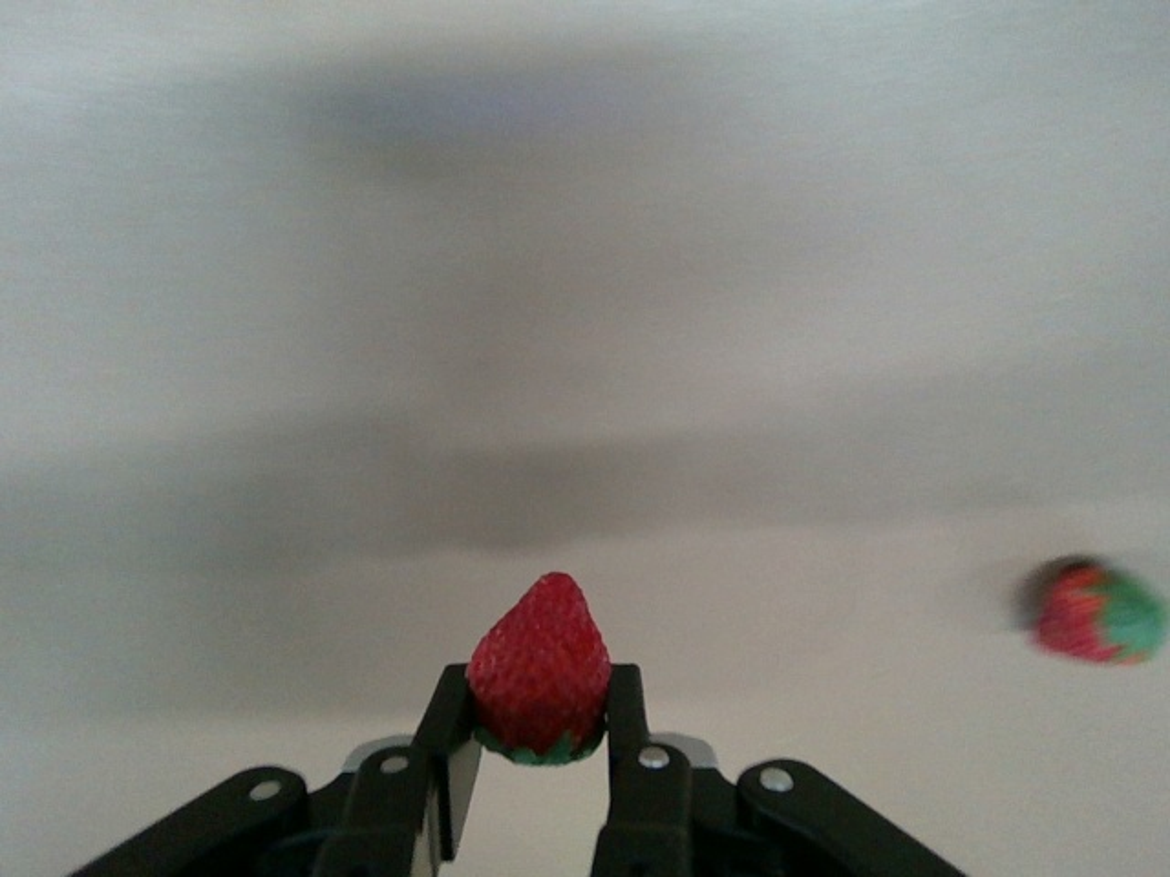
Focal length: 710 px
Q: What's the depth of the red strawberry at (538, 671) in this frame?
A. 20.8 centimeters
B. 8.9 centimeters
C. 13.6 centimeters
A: C
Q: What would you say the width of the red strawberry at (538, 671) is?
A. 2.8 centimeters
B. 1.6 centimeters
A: A
